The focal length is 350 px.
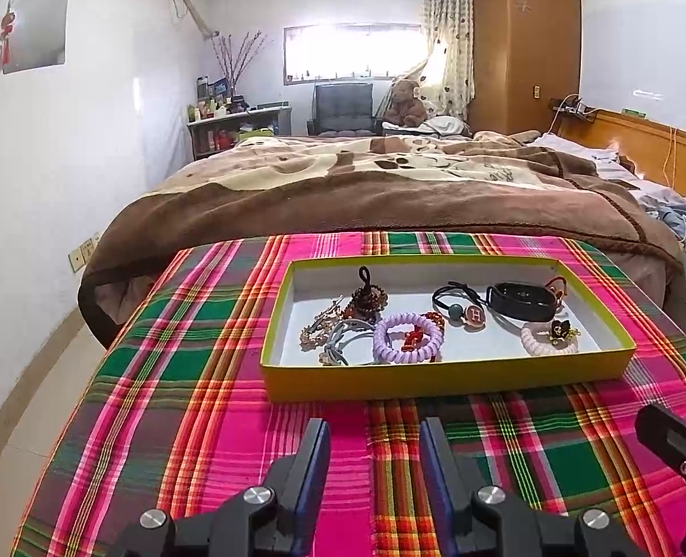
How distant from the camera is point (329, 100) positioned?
2.60 m

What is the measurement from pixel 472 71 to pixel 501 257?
2.80 m

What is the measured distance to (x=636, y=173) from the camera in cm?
125.5

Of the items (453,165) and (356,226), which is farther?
(453,165)

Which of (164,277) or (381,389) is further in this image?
(164,277)

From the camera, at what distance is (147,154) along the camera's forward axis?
1.87m

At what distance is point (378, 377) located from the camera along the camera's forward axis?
0.678ft

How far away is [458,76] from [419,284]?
2.83 metres

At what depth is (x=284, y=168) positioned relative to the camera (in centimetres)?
100.8

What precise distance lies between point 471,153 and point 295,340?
130.1 centimetres

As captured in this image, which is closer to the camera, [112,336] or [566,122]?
[112,336]

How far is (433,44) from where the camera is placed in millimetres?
2364

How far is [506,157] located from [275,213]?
101.2cm

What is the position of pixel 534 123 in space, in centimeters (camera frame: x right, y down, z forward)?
(121.3, -108.9, 193.8)

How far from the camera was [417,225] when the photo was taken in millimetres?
747

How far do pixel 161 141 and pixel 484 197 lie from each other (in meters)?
2.11

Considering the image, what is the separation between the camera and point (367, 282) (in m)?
0.30

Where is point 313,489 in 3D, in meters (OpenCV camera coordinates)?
(-0.009, 0.052, 0.077)

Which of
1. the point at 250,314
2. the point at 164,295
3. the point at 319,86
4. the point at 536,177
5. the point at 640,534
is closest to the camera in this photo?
the point at 640,534

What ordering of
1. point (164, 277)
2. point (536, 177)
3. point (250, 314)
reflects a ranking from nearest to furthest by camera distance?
point (250, 314), point (164, 277), point (536, 177)

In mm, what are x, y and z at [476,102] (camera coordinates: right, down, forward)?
(1008, -1449, 2432)

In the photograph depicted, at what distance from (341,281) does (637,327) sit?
0.32 meters

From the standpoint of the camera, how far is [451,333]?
27.5cm
